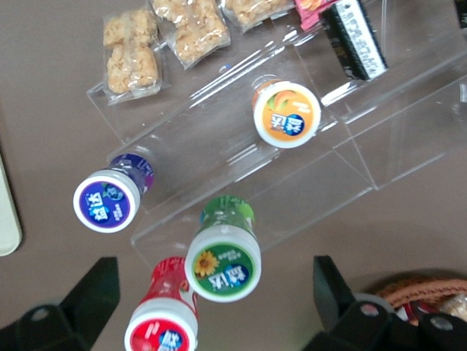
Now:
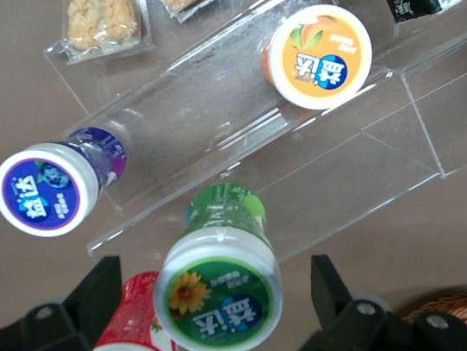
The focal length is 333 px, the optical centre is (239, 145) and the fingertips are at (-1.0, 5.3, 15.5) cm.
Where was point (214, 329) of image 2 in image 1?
[220, 285]
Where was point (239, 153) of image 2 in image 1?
[236, 174]
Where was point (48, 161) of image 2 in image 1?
[110, 183]
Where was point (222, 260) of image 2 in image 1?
[225, 244]
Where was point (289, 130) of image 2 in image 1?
[269, 160]
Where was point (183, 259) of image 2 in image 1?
[202, 244]
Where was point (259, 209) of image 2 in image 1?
[249, 213]
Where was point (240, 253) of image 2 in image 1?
[236, 240]
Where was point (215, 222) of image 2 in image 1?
[221, 222]
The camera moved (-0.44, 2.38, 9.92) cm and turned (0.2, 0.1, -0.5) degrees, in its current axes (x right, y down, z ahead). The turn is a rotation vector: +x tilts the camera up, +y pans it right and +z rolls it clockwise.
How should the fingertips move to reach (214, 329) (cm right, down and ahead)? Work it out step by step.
Match in image 1: (220, 285)
Lens distortion: small
Without the rotation = (220, 285) rotated by (-0.2, -0.1, 0.5) degrees = (218, 286)
Parallax in y = 286 − 329 = -43 px
Pixels from centre = 286 − 145 = 141 px
Depth = (focal length × move down − pixels from centre × move ahead) / parallax = (333 × 2.38 − 141 × 9.92) / (-43) = (792.54 − 1398.72) / (-43) = -606.18 / (-43) = 14.1 cm
Right of the camera = (x − centre x) × depth / focal length = (214 − 239) × 14.1 / 333 = -1.1 cm
Down from the camera = (y − centre y) × depth / focal length = (329 − 145) × 14.1 / 333 = 7.8 cm
Offset = (right, down, depth) − fingertips = (-1.1, 7.8, 14.1) − (-1.0, 5.3, 15.5) = (-0.1, 2.5, -1.4) cm
Between the fingers? no
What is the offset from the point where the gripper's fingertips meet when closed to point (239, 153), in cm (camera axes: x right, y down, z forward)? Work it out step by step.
Match in image 1: (236, 174)
Lens distortion: small
Without the rotation = (236, 174) rotated by (-0.2, -0.1, 0.5) degrees = (235, 175)
Parallax in y = 175 − 153 = 22 px
Pixels from centre = 175 − 145 = 30 px
Depth = (focal length × move down − pixels from centre × move ahead) / parallax = (333 × 2.38 − 30 × 9.92) / 22 = (792.54 − 297.6) / 22 = 494.94 / 22 = 22.5 cm
Right of the camera = (x − centre x) × depth / focal length = (239 − 239) × 22.5 / 333 = 0.0 cm
Down from the camera = (y − centre y) × depth / focal length = (153 − 145) × 22.5 / 333 = 0.5 cm
Offset = (right, down, depth) − fingertips = (0.0, 0.5, 22.5) − (-1.0, 5.3, 15.5) = (1.0, -4.8, 7.0) cm
Between the fingers? no
